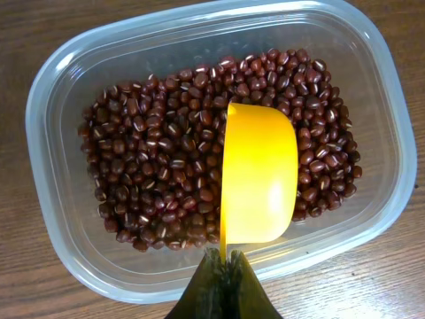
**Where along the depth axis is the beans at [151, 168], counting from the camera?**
5.6 inches.

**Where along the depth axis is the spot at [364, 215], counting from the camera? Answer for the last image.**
5.0 inches.

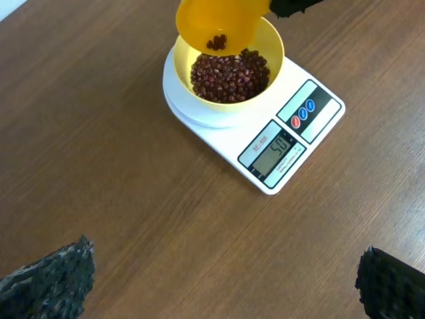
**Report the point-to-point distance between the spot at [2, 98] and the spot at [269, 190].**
15.6 inches.

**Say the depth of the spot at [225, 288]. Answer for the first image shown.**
2.9 inches.

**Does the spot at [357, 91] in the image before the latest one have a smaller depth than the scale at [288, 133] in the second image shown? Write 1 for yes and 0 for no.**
1

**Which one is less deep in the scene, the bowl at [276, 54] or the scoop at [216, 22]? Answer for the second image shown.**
The scoop.

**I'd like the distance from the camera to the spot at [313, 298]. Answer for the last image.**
12.3 inches.

